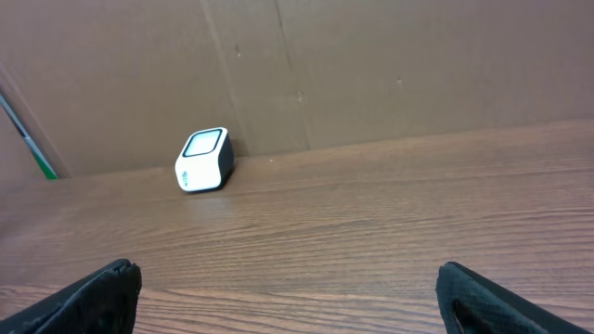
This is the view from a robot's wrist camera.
Operator: Depth estimate for the cardboard wall located at column 372, row 64, please. (Unit: centimetres) Tell me briefly.
Robot: It's about 56.0 centimetres away.
Operator: Depth estimate for the point at column 497, row 149, please. (Unit: centimetres) Tell me briefly.
Robot: It's about 48.8 centimetres away.
Operator: Depth estimate for the point at column 319, row 240, please. (Unit: centimetres) Tell me briefly.
Robot: It's about 38.8 centimetres away.
Operator: Depth estimate for the point at column 168, row 288, please. (Unit: centimetres) Tell me briefly.
Robot: It's about 37.1 centimetres away.
Operator: Depth estimate for the point at column 590, row 169, please. (Unit: centimetres) Tell me briefly.
Robot: It's about 39.4 centimetres away.
Operator: Depth estimate for the point at column 409, row 167, please. (Unit: centimetres) Tell me briefly.
Robot: It's about 50.1 centimetres away.
